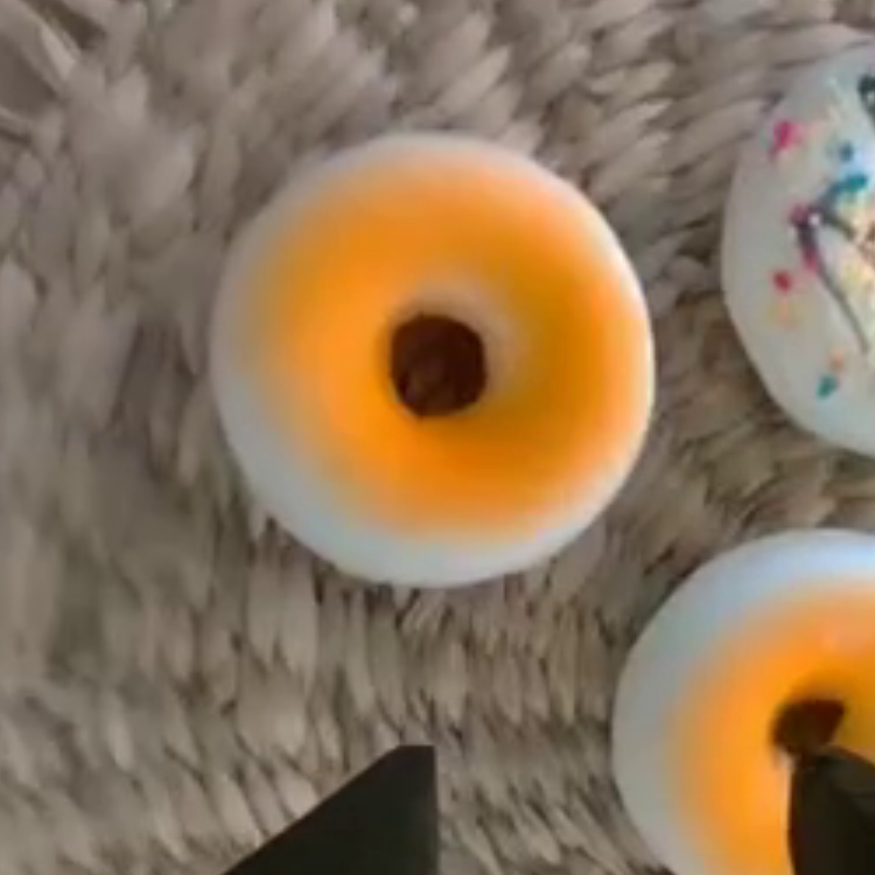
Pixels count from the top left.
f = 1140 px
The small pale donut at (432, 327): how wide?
4.7 cm
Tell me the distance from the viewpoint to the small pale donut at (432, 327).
12.5 cm
